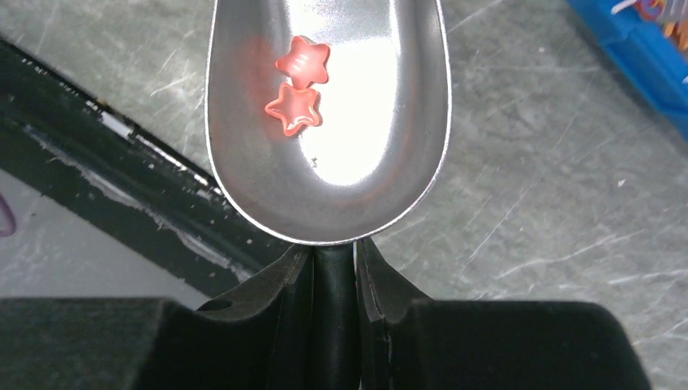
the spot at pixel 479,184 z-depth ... 31.2 cm
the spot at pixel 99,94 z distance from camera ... 32.2 cm
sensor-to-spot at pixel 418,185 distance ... 12.1 cm
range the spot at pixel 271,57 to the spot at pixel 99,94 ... 27.3 cm
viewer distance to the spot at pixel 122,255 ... 37.3 cm
